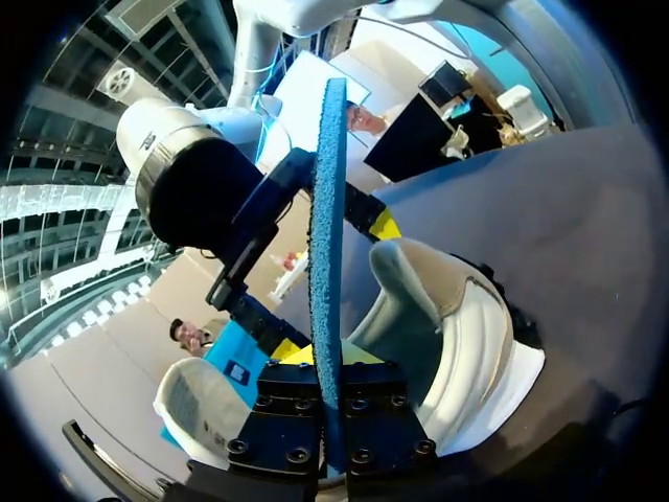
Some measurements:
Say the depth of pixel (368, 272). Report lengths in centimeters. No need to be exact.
41cm
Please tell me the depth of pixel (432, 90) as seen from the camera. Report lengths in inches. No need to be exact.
68in
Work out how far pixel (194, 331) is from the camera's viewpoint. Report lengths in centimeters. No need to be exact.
140cm
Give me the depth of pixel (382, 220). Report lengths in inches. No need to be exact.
5in
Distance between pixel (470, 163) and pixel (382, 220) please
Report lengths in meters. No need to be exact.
0.34m
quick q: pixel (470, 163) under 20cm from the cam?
nope
